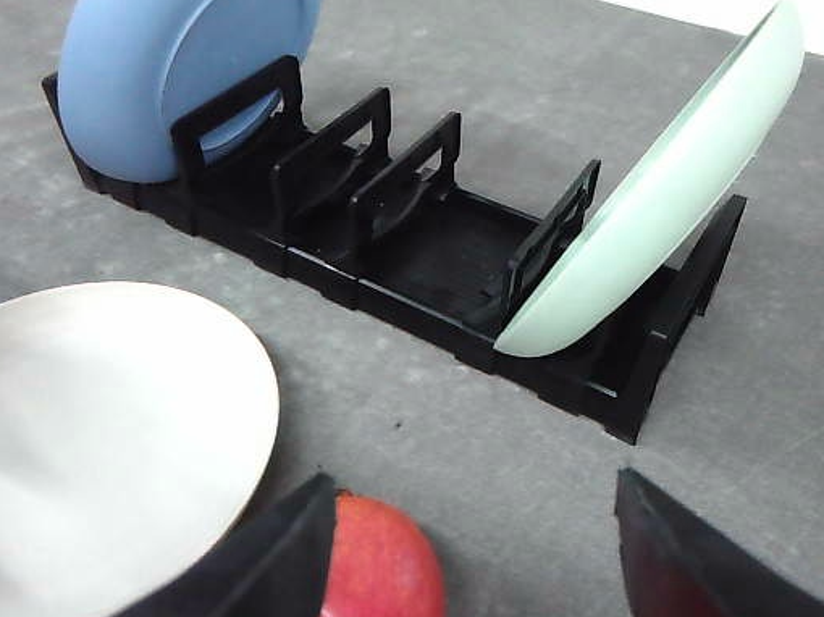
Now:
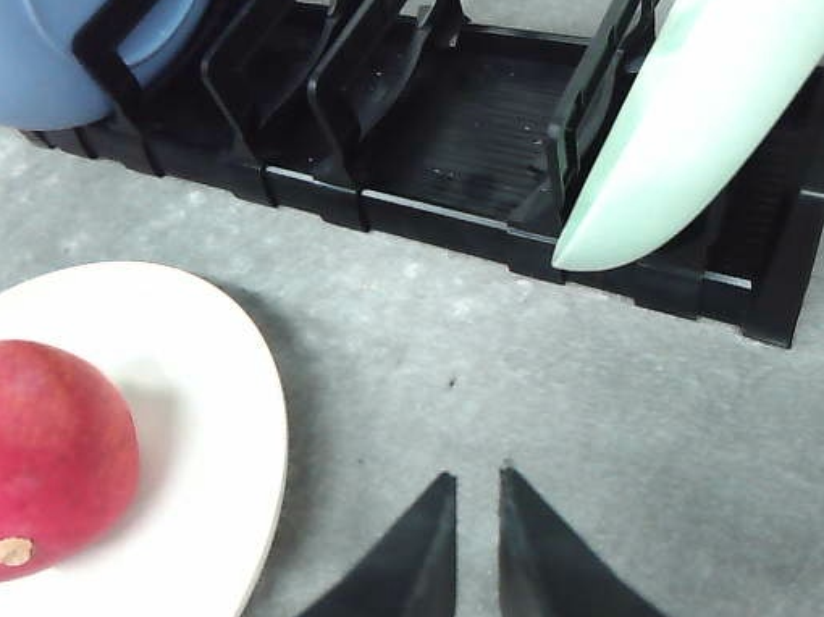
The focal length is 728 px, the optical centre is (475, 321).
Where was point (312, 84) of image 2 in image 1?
[354, 200]
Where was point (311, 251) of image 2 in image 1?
[306, 314]
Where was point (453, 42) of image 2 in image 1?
[442, 198]
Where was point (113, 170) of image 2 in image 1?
[153, 222]
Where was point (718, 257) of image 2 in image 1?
[598, 373]
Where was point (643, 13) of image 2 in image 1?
[577, 212]
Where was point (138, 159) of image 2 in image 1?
[180, 218]
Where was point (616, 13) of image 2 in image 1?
[560, 208]
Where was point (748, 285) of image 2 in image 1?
[614, 394]
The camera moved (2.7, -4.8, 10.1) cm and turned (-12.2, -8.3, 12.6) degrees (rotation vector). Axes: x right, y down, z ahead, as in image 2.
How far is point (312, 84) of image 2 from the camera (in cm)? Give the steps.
Same point in image 1: (354, 200)
Lens distortion: small
Corrected for the turn = (354, 200) rotated by (12.2, 8.3, -12.6) degrees = (415, 56)
Shift in x = 415 - 312 = 103 px
Pixels from centre = 415 - 475 = -60 px
Depth = (focal length * move right - pixels from centre * move ahead) / shift = (728 * 2.7 - (-60) * 10.1) / 103 = (1965.6 - (-606)) / 103 = 2571.6 / 103 = 25.0 cm
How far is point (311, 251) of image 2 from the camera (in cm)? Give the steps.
Same point in image 1: (306, 314)
Lens distortion: small
Corrected for the turn = (306, 314) rotated by (12.2, 8.3, -12.6) degrees = (397, 185)
Shift in x = 397 - 311 = 86 px
Pixels from centre = 397 - 475 = -78 px
Depth = (focal length * move right - pixels from centre * move ahead) / shift = (728 * 2.7 - (-78) * 10.1) / 86 = (1965.6 - (-787.8)) / 86 = 2753.4 / 86 = 32.0 cm
